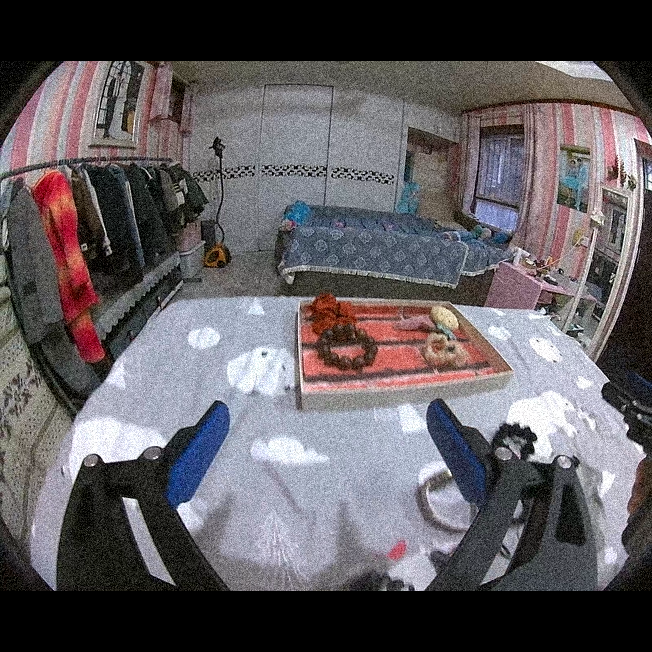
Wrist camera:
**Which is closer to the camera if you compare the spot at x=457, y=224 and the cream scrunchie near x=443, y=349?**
the cream scrunchie near x=443, y=349

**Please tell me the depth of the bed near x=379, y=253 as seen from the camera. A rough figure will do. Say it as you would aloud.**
one hundred sixty centimetres

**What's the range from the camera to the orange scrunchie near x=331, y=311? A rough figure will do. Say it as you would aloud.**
forty-four centimetres

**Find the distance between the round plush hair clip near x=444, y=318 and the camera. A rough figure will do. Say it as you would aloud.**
forty-four centimetres

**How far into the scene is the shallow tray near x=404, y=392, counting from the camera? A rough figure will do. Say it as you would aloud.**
thirty centimetres

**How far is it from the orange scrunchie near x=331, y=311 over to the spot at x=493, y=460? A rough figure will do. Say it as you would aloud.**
thirty-nine centimetres

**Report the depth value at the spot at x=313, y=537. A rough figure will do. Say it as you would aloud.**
seventeen centimetres

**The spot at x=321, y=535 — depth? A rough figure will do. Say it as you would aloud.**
seventeen centimetres

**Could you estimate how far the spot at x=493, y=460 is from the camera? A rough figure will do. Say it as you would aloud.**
six centimetres

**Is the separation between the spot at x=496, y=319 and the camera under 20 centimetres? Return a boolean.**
false

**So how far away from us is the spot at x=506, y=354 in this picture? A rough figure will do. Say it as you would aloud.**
forty-one centimetres

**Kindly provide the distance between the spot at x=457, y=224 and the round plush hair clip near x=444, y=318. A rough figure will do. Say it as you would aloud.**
three hundred forty-one centimetres

